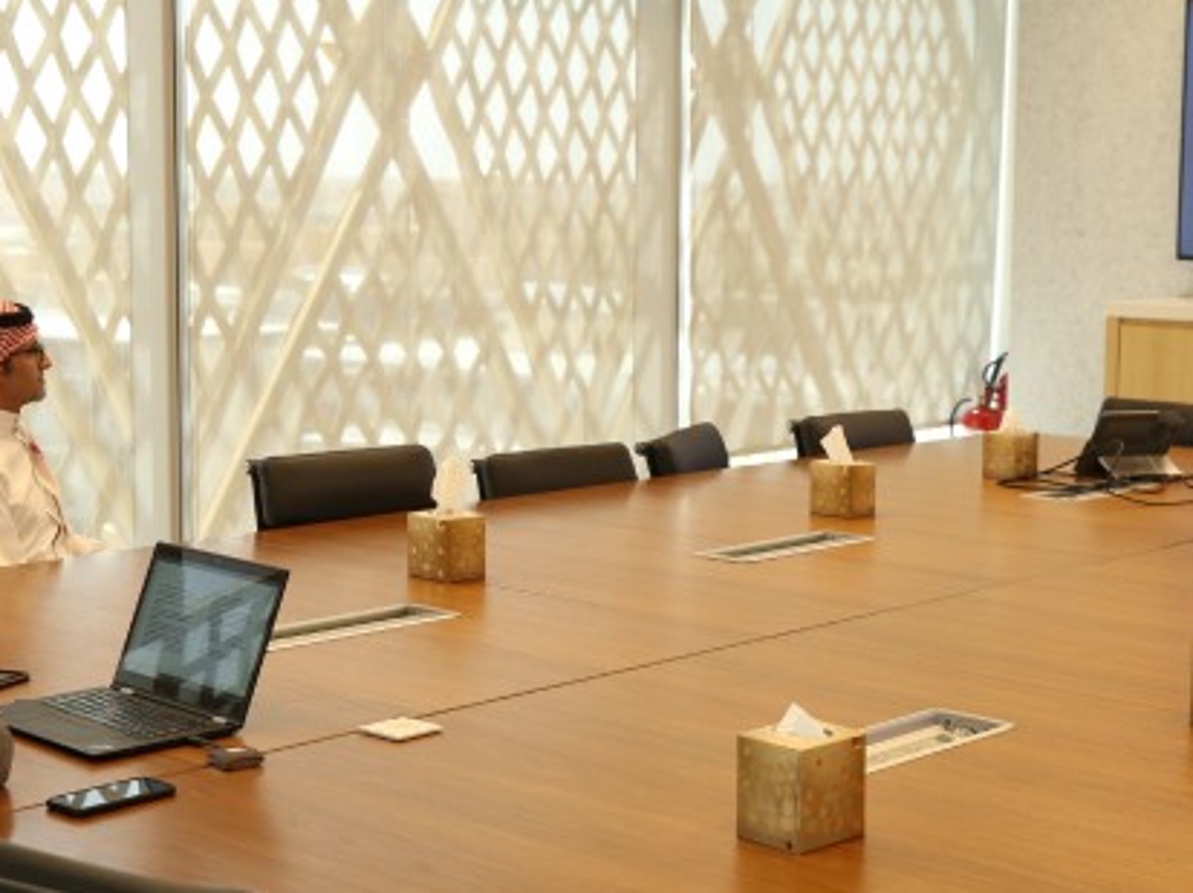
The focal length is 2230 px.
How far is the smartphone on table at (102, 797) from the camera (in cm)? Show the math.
Edge pixels: (50, 812), (170, 783)
True size ~ 13.4 cm
Apparent size = sqrt((170 - 50)**2 + (812 - 783)**2) = 123 px
Depth = focal length * true size / apparent size = 2230 * 13.4 / 123 = 242.9 cm
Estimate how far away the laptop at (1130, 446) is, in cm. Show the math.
Edge pixels: (1072, 467), (1175, 467)
True size ~ 23.7 cm
Apparent size = 1175 - 1072 = 103 px
Depth = focal length * true size / apparent size = 2230 * 23.7 / 103 = 513.1 cm
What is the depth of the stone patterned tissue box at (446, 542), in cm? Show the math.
Edge pixels: (406, 547), (486, 547)
True size ~ 13.5 cm
Apparent size = 486 - 406 = 80 px
Depth = focal length * true size / apparent size = 2230 * 13.5 / 80 = 376.3 cm
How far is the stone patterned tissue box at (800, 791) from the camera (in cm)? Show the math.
Edge pixels: (735, 791), (866, 791)
True size ~ 13.4 cm
Apparent size = 866 - 735 = 131 px
Depth = focal length * true size / apparent size = 2230 * 13.4 / 131 = 228.1 cm
